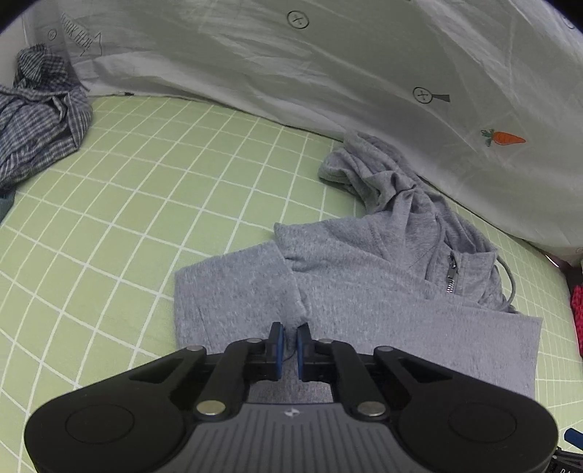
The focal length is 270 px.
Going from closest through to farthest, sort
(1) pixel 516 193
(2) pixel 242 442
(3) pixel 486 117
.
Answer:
(2) pixel 242 442, (3) pixel 486 117, (1) pixel 516 193

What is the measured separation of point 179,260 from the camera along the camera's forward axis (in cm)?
21.4

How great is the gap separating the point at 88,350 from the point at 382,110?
0.432 m

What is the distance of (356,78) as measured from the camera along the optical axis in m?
0.293

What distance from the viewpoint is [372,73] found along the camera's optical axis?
27.8cm

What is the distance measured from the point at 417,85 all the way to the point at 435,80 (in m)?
0.029

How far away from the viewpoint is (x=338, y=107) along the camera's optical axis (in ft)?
1.111

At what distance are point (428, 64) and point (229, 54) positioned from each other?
26.3cm

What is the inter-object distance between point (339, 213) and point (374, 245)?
0.061 meters

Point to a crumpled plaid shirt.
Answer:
(36, 127)

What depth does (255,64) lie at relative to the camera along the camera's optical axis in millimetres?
296

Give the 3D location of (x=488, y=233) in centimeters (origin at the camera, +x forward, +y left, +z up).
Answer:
(38.4, -34.5, 5.6)

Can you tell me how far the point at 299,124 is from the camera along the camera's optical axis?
35.8 centimetres

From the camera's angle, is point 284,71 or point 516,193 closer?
point 284,71

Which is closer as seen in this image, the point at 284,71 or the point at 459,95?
the point at 459,95

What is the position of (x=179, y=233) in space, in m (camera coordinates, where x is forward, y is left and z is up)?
(0.227, 0.099, 0.028)

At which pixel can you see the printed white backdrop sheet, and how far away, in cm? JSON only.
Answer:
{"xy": [328, 73], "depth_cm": 29.7}

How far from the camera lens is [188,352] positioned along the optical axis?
9.1 centimetres

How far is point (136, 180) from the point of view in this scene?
24.4 centimetres
